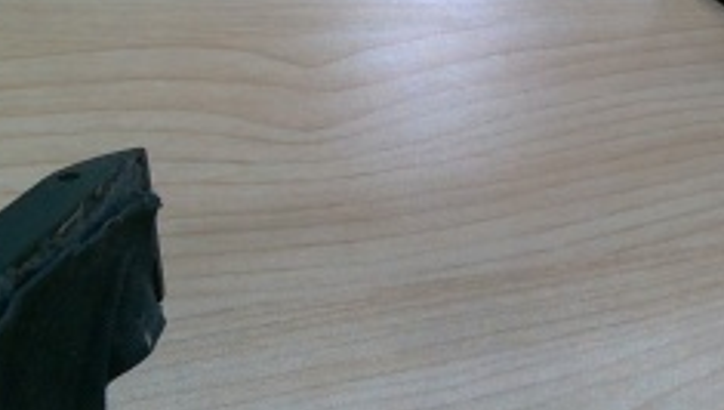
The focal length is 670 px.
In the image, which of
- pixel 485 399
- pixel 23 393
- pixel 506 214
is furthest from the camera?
pixel 506 214

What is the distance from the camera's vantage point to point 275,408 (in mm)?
123

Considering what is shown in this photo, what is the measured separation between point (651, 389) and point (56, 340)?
10.5 cm

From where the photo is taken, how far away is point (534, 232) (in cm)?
15.0

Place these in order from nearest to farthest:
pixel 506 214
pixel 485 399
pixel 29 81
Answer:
pixel 485 399 < pixel 506 214 < pixel 29 81

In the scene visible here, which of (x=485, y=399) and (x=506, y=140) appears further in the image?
(x=506, y=140)

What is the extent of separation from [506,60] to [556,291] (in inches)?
3.09

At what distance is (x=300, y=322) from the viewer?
0.134 metres

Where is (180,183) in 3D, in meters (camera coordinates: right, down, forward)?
(-0.041, -0.005, 0.155)

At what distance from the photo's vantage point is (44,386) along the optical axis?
7.0 centimetres

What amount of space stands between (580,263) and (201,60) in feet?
0.370

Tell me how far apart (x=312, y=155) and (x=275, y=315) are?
0.044m

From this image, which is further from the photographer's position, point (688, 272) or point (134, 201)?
point (688, 272)

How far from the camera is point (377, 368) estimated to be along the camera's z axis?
12.8 centimetres

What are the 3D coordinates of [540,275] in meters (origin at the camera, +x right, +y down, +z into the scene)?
(0.039, 0.015, 0.142)

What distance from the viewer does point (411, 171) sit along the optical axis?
16.1 centimetres

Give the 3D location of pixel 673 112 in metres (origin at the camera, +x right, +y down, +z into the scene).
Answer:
(0.087, -0.026, 0.179)

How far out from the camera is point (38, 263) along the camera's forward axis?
6.9 cm

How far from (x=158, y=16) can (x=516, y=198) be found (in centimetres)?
11.6

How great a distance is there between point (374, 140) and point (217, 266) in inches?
1.99

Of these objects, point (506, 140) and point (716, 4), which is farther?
point (716, 4)

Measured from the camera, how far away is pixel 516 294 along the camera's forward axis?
139 mm

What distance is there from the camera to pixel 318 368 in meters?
0.128
